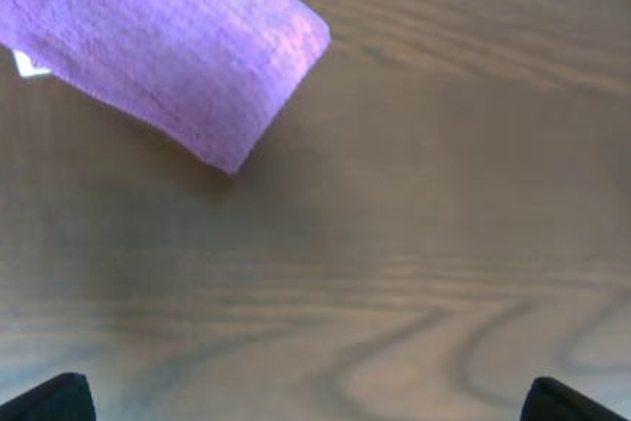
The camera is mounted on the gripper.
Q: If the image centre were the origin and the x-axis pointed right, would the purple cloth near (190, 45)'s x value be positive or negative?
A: negative
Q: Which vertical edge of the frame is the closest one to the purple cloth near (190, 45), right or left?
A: left
